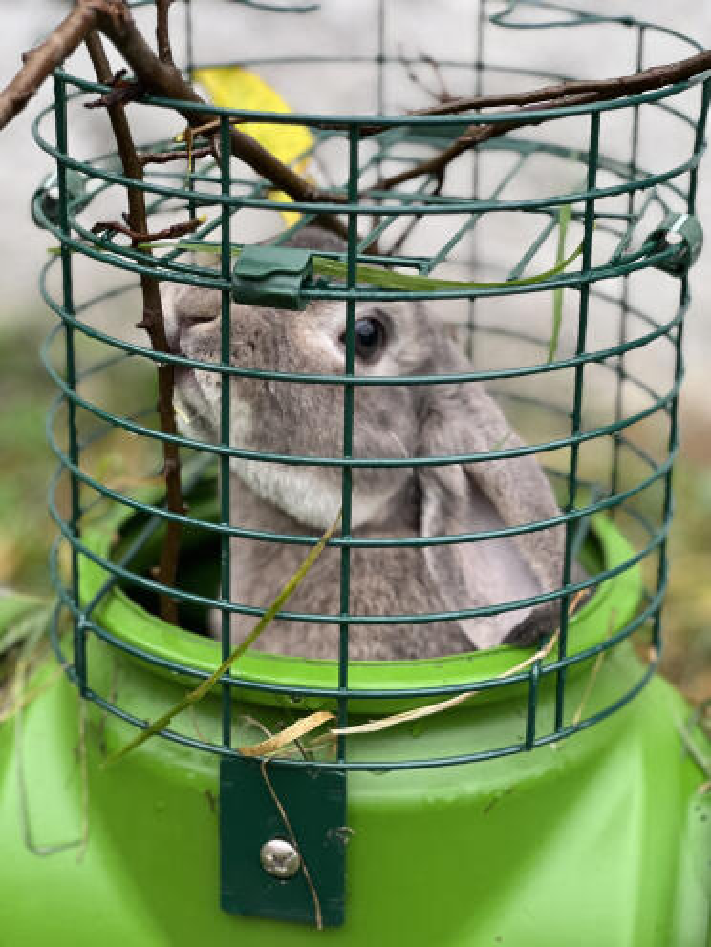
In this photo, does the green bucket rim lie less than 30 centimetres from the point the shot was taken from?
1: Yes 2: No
2
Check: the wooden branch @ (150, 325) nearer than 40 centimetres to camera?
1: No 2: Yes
1
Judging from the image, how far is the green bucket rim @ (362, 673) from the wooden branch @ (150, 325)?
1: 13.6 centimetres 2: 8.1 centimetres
1
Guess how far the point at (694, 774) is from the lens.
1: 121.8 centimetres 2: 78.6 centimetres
2
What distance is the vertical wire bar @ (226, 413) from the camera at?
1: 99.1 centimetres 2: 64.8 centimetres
2
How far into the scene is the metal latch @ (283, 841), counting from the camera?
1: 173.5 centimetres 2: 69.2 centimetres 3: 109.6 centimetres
2
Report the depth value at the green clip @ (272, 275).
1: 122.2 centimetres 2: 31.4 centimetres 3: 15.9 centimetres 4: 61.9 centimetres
4
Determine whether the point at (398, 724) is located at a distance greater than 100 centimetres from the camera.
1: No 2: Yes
1
